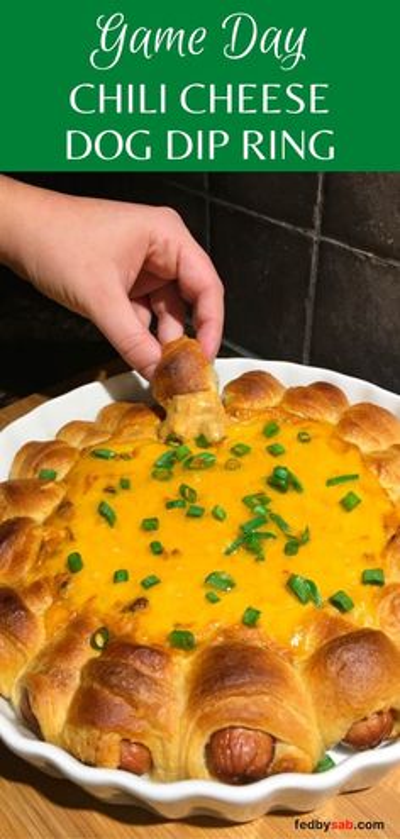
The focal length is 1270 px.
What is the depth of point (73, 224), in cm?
63.6
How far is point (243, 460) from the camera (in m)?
0.580
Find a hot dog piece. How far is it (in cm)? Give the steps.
Location: (239, 755)
Endpoints: (207, 756), (273, 753)
Span in the image = √((273 − 207)² + (756 − 753)²) = 66 px
Actual span ≈ 2.5 cm
Depth = focal length × actual span ÷ span in the image = 1270 × 2.5 ÷ 66 = 48.1 cm
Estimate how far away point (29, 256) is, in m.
0.648
